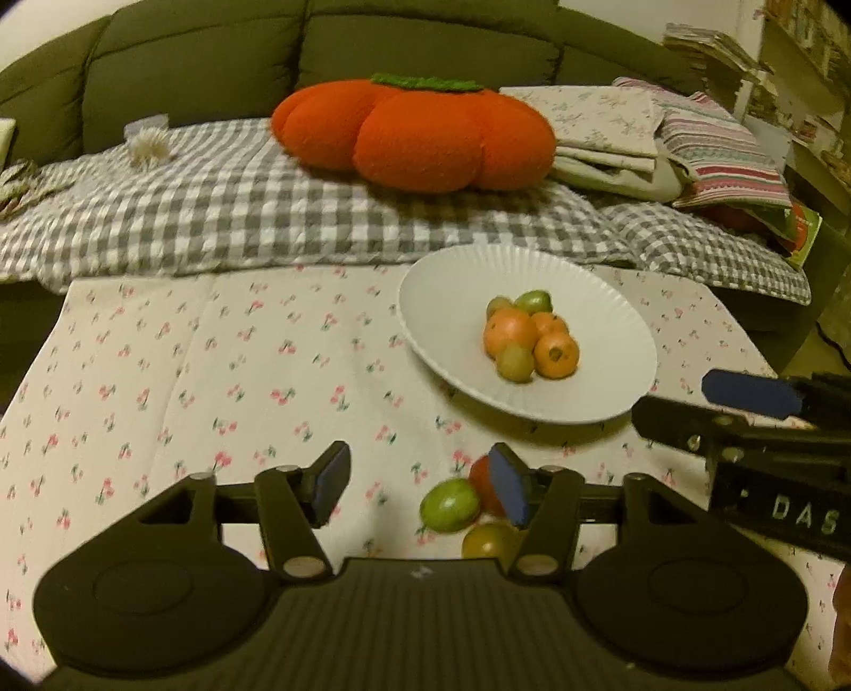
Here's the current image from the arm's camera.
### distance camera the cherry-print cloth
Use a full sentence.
The cherry-print cloth is at a depth of 26.7 cm.

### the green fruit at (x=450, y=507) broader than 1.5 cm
yes

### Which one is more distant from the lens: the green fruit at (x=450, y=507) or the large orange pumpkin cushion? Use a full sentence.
Of the green fruit at (x=450, y=507) and the large orange pumpkin cushion, the one with the larger depth is the large orange pumpkin cushion.

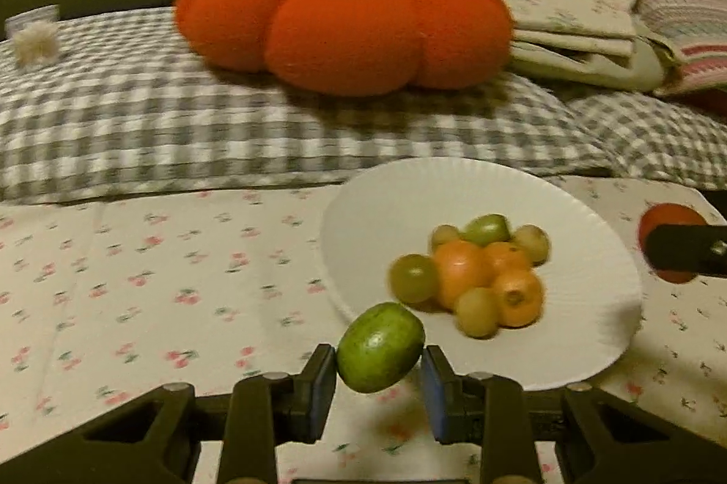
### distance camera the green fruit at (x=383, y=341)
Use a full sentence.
The green fruit at (x=383, y=341) is at a depth of 14.4 cm.

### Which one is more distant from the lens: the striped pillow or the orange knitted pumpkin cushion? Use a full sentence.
Of the striped pillow and the orange knitted pumpkin cushion, the one with the larger depth is the striped pillow.

